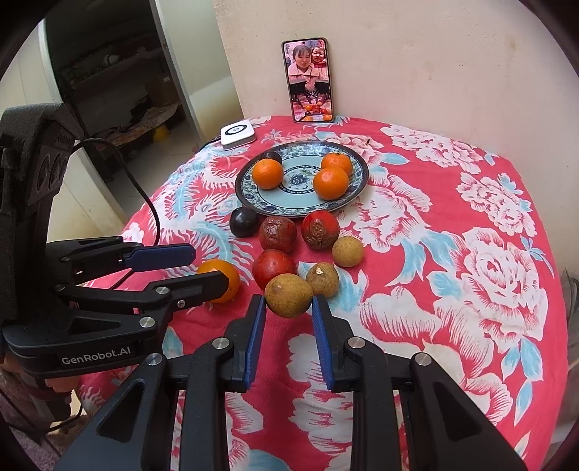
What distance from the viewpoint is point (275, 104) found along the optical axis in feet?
1.26

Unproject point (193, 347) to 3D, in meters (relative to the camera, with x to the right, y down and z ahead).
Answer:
(-0.074, 0.078, 0.144)

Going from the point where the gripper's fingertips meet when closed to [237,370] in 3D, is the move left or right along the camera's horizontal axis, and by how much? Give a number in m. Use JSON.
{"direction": "left", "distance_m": 0.020}

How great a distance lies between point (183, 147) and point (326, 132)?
78.82 inches

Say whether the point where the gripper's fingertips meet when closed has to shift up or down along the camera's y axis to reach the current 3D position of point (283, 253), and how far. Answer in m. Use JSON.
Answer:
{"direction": "up", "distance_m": 0.030}

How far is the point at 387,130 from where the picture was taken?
309 millimetres

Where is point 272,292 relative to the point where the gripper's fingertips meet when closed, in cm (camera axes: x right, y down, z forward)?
(-1.1, -1.1, -1.4)

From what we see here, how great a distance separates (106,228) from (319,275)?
1.26 meters

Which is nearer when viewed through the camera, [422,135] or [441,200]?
[441,200]

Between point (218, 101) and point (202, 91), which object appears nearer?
point (202, 91)

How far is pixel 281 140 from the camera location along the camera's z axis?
0.32 m

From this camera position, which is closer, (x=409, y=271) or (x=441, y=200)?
(x=409, y=271)

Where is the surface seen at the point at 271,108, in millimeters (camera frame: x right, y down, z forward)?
(-39, -276, 393)

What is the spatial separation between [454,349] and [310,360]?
0.10m

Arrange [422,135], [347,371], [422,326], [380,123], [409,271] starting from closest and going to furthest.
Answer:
[347,371] < [422,326] < [409,271] < [422,135] < [380,123]

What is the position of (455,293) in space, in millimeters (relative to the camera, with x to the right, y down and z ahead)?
(127, 38, 134)

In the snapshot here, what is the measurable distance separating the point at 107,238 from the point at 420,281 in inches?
9.93

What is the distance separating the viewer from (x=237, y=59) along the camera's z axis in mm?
321

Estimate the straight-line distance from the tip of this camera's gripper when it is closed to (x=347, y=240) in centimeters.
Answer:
6.4

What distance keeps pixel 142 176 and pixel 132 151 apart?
904 millimetres

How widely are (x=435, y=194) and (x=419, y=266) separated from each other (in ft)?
0.35

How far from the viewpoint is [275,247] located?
0.560ft

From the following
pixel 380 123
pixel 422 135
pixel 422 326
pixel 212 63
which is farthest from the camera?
pixel 212 63

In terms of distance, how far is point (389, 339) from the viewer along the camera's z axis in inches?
5.01

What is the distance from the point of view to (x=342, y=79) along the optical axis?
0.29m

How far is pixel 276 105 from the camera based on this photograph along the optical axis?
0.38 m

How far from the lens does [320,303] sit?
4.25 inches
